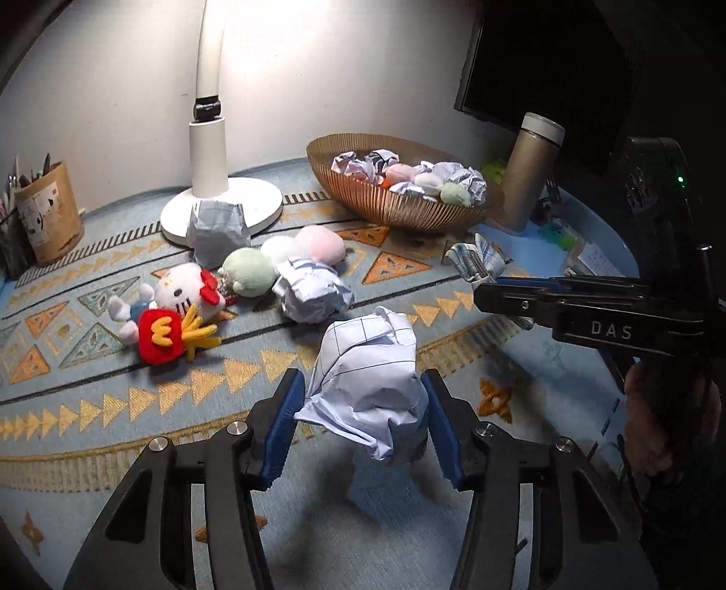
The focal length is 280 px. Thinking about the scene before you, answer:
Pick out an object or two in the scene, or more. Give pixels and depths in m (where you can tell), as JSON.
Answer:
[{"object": "three-ball plush", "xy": [291, 254]}, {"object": "patterned mat", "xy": [114, 409]}, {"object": "pen cup", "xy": [43, 213]}, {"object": "gold flask", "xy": [531, 177], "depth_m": 0.330}, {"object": "Hello Kitty plush", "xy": [177, 291], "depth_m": 0.165}]

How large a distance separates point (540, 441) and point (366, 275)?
21.4cm

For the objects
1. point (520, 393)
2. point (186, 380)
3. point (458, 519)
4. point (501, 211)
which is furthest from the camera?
point (501, 211)

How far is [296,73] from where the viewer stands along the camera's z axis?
0.29 meters

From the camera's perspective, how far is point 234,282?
19.7 centimetres

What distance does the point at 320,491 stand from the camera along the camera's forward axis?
5.09 inches

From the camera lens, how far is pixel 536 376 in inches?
8.16

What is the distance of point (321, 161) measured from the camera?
0.35m

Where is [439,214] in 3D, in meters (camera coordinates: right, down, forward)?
(0.077, -0.085, 0.251)

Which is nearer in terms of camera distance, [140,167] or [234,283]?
[234,283]

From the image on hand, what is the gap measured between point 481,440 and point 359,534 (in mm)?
105

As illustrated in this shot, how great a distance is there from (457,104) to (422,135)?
0.13m

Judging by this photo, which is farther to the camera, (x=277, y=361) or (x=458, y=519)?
(x=277, y=361)

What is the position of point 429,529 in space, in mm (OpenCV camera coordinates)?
(40, 131, 118)

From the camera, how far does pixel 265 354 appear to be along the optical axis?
0.19 meters

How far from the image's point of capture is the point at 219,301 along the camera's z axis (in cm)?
17.9

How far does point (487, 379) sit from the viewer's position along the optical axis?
0.655ft

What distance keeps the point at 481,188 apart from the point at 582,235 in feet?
1.23
